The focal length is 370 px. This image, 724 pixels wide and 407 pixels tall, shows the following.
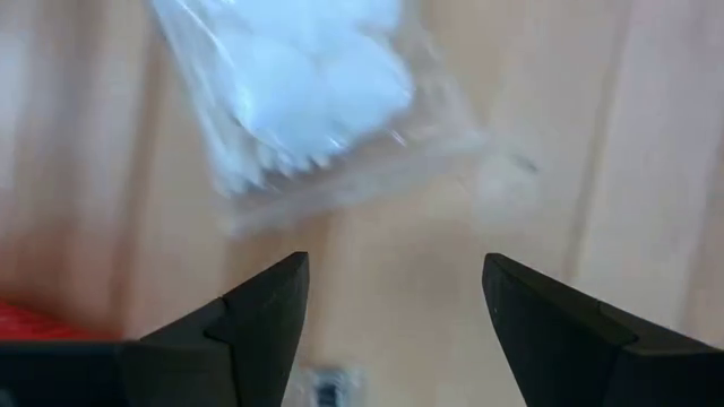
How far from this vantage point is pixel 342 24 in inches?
4.57

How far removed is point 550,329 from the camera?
7.3 centimetres

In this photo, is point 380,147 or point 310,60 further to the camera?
point 380,147

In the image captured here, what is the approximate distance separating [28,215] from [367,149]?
0.438 feet

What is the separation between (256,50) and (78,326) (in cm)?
12.7

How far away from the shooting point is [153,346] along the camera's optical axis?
0.04 metres

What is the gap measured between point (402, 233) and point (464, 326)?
0.144 feet

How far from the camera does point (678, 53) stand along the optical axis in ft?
0.45

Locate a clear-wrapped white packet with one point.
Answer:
(317, 91)

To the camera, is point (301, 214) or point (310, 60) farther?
point (301, 214)

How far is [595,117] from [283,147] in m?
0.12

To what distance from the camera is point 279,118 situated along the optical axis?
0.12 metres

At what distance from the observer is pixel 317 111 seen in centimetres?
11.9

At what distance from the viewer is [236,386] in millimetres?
60

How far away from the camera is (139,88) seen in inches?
5.43

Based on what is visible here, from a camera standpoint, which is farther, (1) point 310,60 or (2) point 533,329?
(1) point 310,60

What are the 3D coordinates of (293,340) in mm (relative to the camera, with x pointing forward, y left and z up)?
(91, 17, -34)

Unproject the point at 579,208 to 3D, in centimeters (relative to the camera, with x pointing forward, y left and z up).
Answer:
(14.0, -8.4, -0.1)
